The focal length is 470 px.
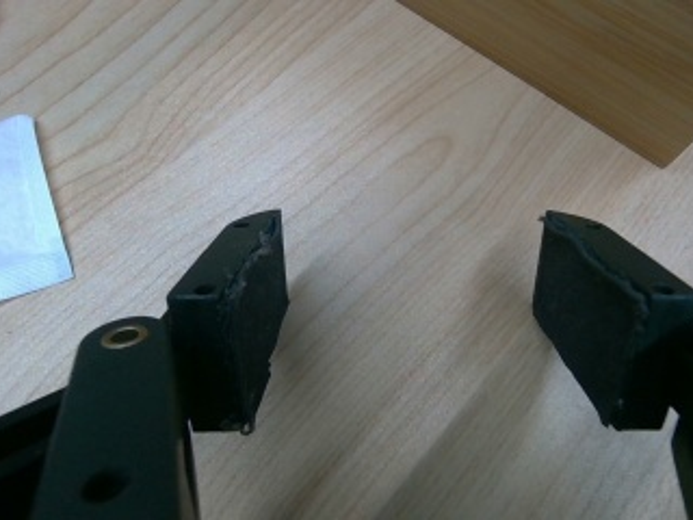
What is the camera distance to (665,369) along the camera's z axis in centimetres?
6.1

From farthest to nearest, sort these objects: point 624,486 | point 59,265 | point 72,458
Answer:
point 59,265 → point 624,486 → point 72,458

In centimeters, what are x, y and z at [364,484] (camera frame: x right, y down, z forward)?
(0.4, 4.4, 9.2)

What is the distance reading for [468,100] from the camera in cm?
12.6

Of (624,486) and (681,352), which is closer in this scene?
(681,352)

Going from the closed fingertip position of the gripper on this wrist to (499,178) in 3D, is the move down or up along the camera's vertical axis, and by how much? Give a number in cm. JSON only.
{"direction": "up", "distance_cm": 2.3}

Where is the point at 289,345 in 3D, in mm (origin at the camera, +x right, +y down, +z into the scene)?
(-12, 19, 103)

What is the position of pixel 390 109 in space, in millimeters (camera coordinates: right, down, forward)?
(12, -40, 125)

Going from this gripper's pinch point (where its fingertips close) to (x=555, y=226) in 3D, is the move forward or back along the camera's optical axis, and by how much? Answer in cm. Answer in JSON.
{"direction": "back", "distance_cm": 2.8}

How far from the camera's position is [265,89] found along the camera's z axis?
129 mm

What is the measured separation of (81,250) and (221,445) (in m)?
0.057

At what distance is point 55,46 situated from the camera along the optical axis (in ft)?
0.455

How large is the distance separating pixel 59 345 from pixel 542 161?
0.121 m

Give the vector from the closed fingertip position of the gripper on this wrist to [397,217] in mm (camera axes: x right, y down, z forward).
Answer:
(-6, -12, 3)

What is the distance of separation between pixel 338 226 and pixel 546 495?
0.237ft

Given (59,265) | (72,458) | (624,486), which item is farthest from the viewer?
(59,265)

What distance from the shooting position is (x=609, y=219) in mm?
111

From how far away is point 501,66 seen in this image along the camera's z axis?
12.9cm

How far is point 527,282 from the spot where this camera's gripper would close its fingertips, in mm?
24

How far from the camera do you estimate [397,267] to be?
109mm

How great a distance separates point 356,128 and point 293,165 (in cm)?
1.9

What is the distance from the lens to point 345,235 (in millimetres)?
112

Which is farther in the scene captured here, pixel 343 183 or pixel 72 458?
pixel 343 183

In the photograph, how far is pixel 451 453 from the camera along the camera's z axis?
0.093 m

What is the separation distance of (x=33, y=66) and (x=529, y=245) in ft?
0.467

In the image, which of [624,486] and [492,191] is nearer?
[624,486]

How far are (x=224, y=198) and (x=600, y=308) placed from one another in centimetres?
8.7
